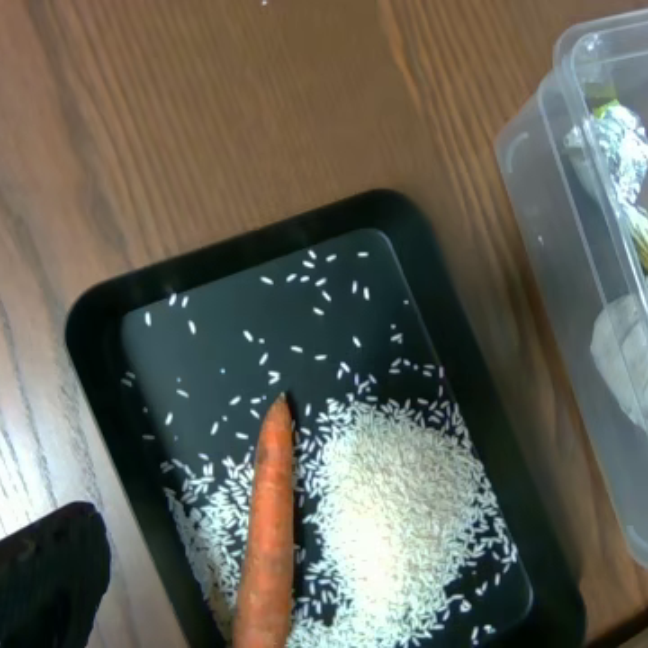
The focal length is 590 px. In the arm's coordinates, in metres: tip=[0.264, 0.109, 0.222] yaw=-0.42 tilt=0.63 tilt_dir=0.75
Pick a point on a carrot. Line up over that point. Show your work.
Carrot: pixel (269, 566)
Where the gripper would land: (258, 437)
Gap right in the image ≈ 0.006 m
Gap up in the image ≈ -0.062 m
Image right, in the arm's axes = (cos(yaw), sin(yaw)) = (cos(-0.42), sin(-0.42)) = (0.913, -0.408)
Image up, in the arm's axes = (-sin(yaw), cos(yaw)) = (0.408, 0.913)
Move = gap right × image right + gap up × image up = 0.006 × (0.913, -0.408) + (-0.062) × (0.408, 0.913) = (-0.020, -0.059) m
Target = tip + move = (0.264, 0.109) + (-0.020, -0.059) = (0.244, 0.050) m
Distance to move = √((-0.020)² + (-0.059)²) = 0.062 m
Lined up to begin with (within 0.02 m)? 0.062 ≥ 0.02, so no
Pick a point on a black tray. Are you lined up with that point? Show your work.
Black tray: pixel (371, 225)
Where the gripper would land: (258, 437)
Gap right in the image ≈ 0.060 m
Gap up in the image ≈ 0.119 m
Image right, in the arm's axes = (cos(yaw), sin(yaw)) = (cos(-0.42), sin(-0.42)) = (0.913, -0.408)
Image up, in the arm's axes = (-sin(yaw), cos(yaw)) = (0.408, 0.913)
Move = gap right × image right + gap up × image up = 0.060 × (0.913, -0.408) + 0.119 × (0.408, 0.913) = (0.103, 0.084) m
Target = tip + move = (0.264, 0.109) + (0.103, 0.084) = (0.367, 0.193) m
Distance to move = √(0.103² + 0.084²) = 0.133 m
Lined up (within 0.02 m)? 0.133 ≥ 0.02, so no
